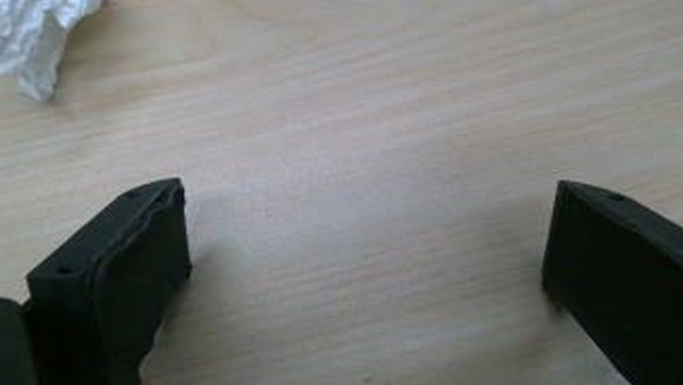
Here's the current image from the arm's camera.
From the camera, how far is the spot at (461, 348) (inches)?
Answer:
It's roughly 3.9 inches from the lens.
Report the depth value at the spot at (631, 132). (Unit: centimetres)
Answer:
The camera is 12.3 centimetres from the spot at (631, 132).
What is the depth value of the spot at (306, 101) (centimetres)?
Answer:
Somewhere near 12.4 centimetres.
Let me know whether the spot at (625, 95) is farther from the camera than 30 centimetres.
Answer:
No.
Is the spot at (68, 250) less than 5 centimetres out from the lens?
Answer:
No.
